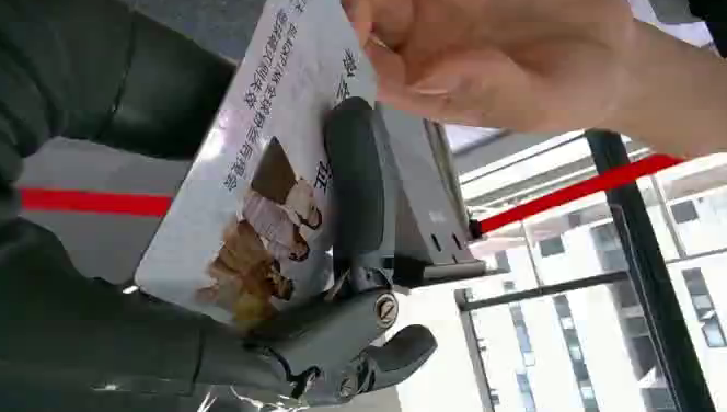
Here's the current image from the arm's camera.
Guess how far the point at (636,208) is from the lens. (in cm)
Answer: 299.3
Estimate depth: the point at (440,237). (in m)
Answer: 1.264
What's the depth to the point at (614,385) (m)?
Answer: 3.242
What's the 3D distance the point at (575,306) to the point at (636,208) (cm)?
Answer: 84.9
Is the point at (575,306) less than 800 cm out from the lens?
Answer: Yep.
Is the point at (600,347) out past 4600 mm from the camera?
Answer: Nope.
